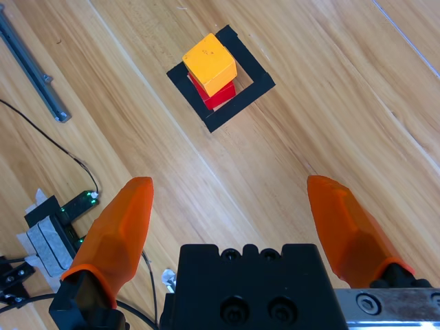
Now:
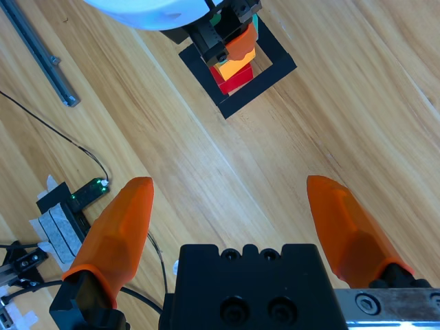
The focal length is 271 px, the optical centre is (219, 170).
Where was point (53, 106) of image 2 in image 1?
[44, 122]
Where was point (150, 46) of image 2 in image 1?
[139, 66]
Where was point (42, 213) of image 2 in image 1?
[31, 227]
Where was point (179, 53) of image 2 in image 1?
[167, 73]
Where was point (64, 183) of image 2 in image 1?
[53, 196]
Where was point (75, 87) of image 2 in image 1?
[67, 104]
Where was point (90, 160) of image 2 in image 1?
[80, 173]
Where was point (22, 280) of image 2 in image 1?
[7, 296]
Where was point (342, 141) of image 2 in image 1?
[318, 151]
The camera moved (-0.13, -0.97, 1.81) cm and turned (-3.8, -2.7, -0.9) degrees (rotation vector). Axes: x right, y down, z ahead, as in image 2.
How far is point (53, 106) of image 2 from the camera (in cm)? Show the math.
In image 1: (44, 122)
Lens distortion: small
Corrected for the turn = (44, 122) rotated by (3.8, 2.7, 0.9) degrees = (60, 102)
Parallax in x = 60 - 53 = 7 px, too small to triangulate
Depth ≈ 36.5 cm
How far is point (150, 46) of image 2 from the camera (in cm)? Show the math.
In image 1: (139, 66)
Lens distortion: small
Corrected for the turn = (139, 66) rotated by (3.8, 2.7, 0.9) degrees = (152, 45)
Parallax in x = 152 - 150 = 2 px, too small to triangulate
Depth ≈ 33.8 cm
